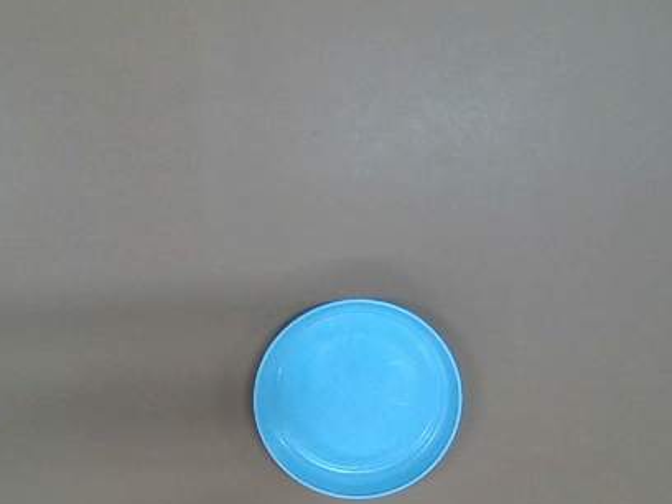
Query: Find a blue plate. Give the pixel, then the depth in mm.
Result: [359, 397], 615 mm
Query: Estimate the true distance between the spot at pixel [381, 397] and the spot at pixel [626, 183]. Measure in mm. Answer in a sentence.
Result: Taking depth into account, the spot at pixel [381, 397] and the spot at pixel [626, 183] are 304 mm apart.
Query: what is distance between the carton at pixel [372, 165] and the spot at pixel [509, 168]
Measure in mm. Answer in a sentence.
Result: I don't see any carton in this image.
